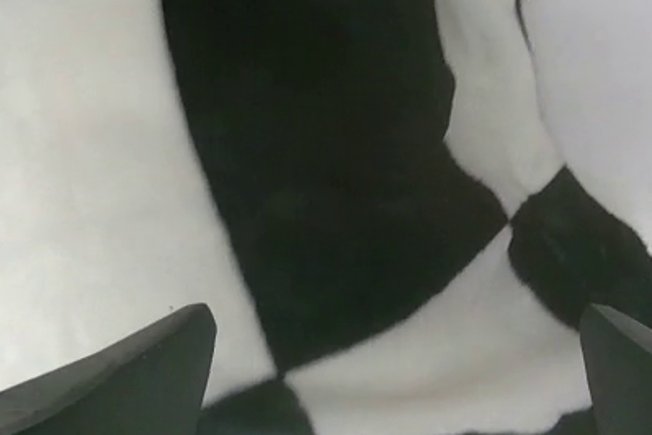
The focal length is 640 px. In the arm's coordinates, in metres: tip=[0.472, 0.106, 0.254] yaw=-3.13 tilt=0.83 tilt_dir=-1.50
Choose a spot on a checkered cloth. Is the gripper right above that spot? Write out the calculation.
Checkered cloth: at (188, 146)
Where the gripper would land: (424, 258)
Error right in the picture ≈ -0.077 m
Error up in the picture ≈ 0.051 m
Picture right, in the arm's axes = (cos(yaw), sin(yaw)) = (cos(-3.13), sin(-3.13)) = (-1.000, -0.012)
Picture up, in the arm's axes = (-sin(yaw), cos(yaw)) = (0.012, -1.000)
Move = error right · picture right + error up · picture up = -0.077 · (-1.000, -0.012) + 0.051 · (0.012, -1.000) = (0.078, -0.050) m
New position = tip + move = (0.472, 0.106) + (0.078, -0.050) = (0.550, 0.056) m
Length of the move = √(0.078² + (-0.050)²) = 0.093 m
Lined up (within 0.02 m)? 0.093 ≥ 0.02, so no
